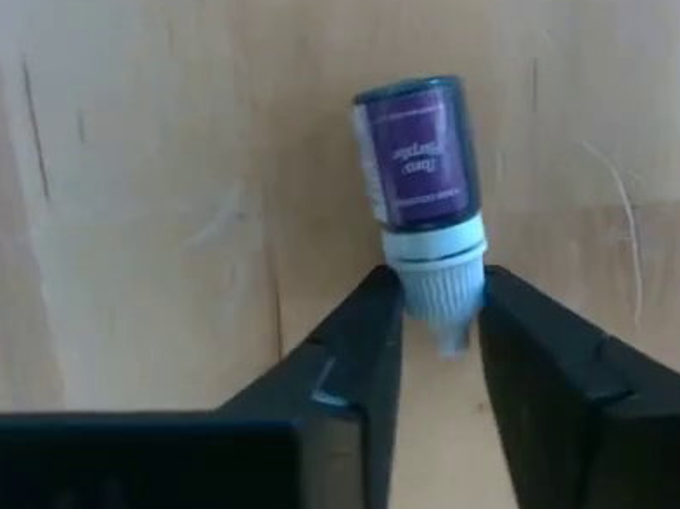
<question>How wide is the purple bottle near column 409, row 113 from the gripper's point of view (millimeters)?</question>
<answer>15 millimeters.</answer>
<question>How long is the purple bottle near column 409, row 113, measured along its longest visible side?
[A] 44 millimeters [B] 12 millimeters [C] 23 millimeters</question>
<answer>[A]</answer>
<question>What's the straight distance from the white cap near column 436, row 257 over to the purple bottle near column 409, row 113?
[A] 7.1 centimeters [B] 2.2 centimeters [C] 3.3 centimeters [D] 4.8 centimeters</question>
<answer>[B]</answer>
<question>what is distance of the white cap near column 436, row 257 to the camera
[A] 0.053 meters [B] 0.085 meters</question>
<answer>[B]</answer>
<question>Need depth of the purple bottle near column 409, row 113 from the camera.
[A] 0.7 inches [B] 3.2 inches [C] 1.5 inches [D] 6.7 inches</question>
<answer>[B]</answer>
